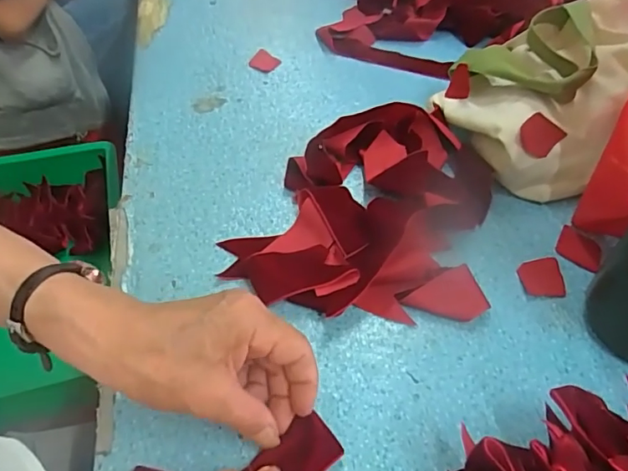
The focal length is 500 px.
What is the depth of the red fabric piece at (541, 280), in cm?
39.6
